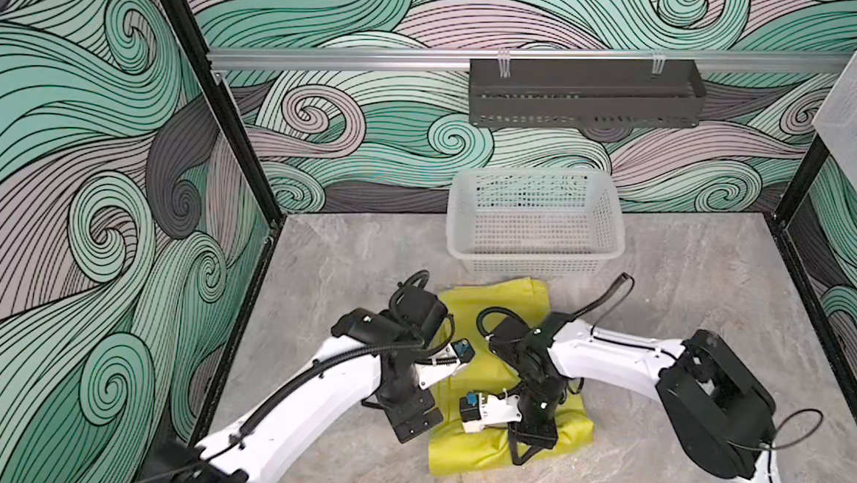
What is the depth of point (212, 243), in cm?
102.9
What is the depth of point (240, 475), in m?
0.428
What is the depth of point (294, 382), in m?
0.503
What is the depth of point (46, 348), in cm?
65.5
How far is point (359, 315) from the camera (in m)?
0.605
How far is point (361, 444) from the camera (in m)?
0.893
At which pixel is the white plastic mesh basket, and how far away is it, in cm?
(564, 218), 121.5 cm
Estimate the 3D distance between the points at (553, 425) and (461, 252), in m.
0.386
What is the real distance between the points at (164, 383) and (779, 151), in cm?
126.1
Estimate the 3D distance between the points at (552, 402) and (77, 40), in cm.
81.2
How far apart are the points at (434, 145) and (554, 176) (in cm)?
27.4
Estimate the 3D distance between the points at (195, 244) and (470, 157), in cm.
55.6
